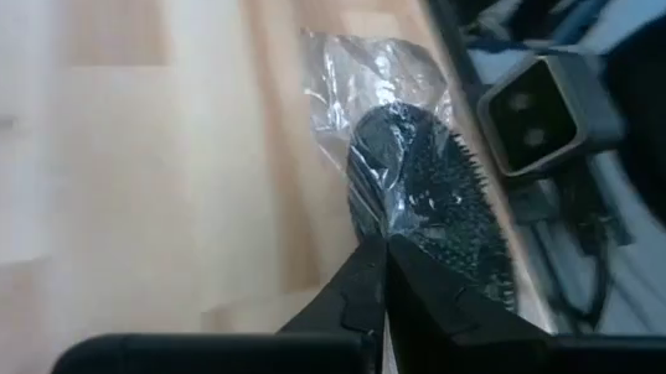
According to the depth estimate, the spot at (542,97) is 6 inches from the camera.
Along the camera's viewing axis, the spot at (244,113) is 7 inches out.
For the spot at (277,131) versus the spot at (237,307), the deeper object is the spot at (277,131).
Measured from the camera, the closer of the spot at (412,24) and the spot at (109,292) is the spot at (109,292).
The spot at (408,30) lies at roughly 9 inches from the camera.
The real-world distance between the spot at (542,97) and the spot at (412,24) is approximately 4 inches.
